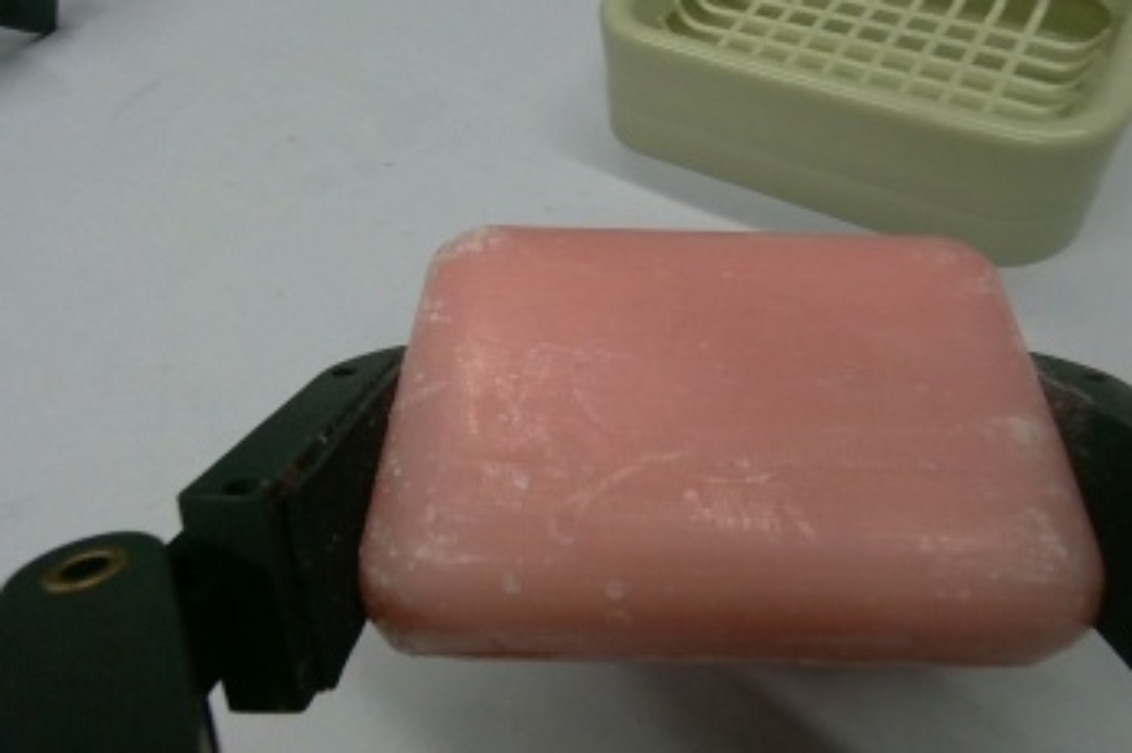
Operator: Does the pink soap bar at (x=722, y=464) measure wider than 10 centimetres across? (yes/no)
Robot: No
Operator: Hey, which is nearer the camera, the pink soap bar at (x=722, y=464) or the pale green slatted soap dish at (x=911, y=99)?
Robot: The pink soap bar
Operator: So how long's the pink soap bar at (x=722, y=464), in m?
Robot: 0.070 metres
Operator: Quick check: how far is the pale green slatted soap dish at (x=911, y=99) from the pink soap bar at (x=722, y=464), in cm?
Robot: 10.7 centimetres
